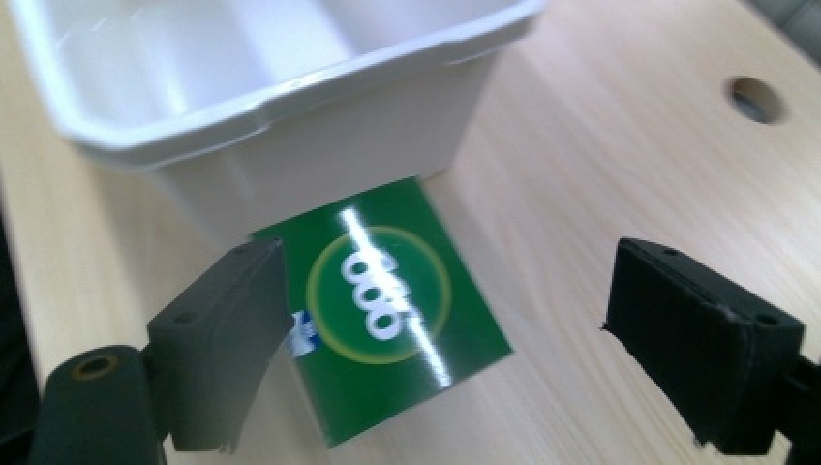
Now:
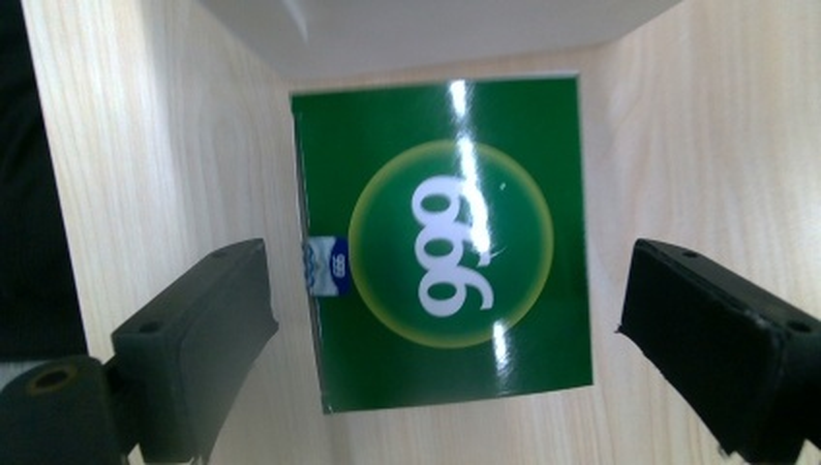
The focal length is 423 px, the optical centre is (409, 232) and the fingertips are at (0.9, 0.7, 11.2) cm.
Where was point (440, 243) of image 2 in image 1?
[372, 291]
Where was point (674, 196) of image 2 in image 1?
[537, 246]
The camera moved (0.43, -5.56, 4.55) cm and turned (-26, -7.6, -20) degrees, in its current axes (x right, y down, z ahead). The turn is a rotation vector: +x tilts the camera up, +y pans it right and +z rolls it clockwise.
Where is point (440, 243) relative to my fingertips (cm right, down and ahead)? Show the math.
Same point in image 1: (372, 291)
Lens distortion: small
Without the rotation = (372, 291) rotated by (26, 7.6, 20) degrees = (444, 91)
Shift in y = 91 - 243 = -152 px
Pixels from centre = 91 - 232 = -141 px
Depth = (focal length × move down - pixels from centre × move ahead) / shift = (423 × (-5.56) - (-141) × 4.55) / (-152) = (-2351.88 - (-641.55)) / (-152) = -1710.33 / (-152) = 11.3 cm
Right of the camera = (x - centre x) × depth / focal length = (440 - 409) × 11.3 / 423 = 0.8 cm
Down from the camera = (y - centre y) × depth / focal length = (243 - 232) × 11.3 / 423 = 0.3 cm
From the fingertips = (right, down, depth) - fingertips = (0.8, 0.3, 11.3) - (0.9, 0.7, 11.2) = (-0.1, -0.4, 0.1) cm
Would the fingertips close on that exact spot? yes
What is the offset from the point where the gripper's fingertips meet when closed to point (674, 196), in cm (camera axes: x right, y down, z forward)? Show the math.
Same point in image 1: (537, 246)
Lens distortion: small
Without the rotation = (537, 246) rotated by (26, 7.6, 20) degrees = (634, 104)
Shift in y = 104 - 196 = -92 px
Pixels from centre = 104 - 232 = -128 px
Depth = (focal length × move down - pixels from centre × move ahead) / shift = (423 × (-5.56) - (-128) × 4.55) / (-92) = (-2351.88 - (-582.4)) / (-92) = -1769.48 / (-92) = 19.2 cm
Right of the camera ≈ 12.2 cm
Down from the camera ≈ -1.6 cm
From the fingertips = (right, down, depth) - fingertips = (12.2, -1.6, 19.2) - (0.9, 0.7, 11.2) = (11.3, -2.3, 8.0) cm
Would the fingertips close on that exact spot? no
